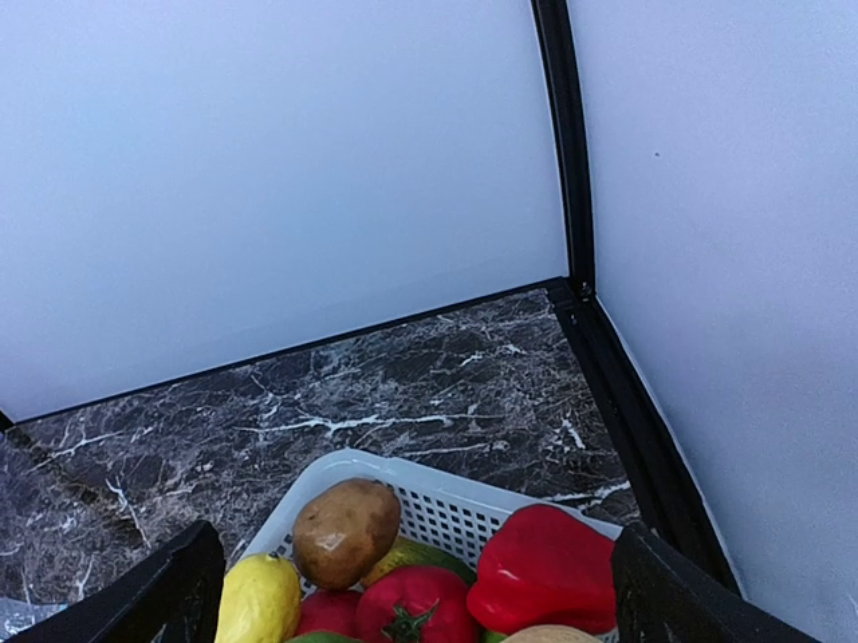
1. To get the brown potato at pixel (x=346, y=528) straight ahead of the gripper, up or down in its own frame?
It's down.
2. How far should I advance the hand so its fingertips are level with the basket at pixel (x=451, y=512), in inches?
6.1 inches along the approach axis.
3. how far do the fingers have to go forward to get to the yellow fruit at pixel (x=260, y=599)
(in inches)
That'd be 2.9 inches.
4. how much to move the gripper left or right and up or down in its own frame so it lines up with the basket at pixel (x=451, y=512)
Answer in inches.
It's 0.9 inches to the right and 6.4 inches down.
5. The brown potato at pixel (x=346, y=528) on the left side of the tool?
yes
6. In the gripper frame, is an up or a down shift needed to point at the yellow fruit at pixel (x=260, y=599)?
Shift down.
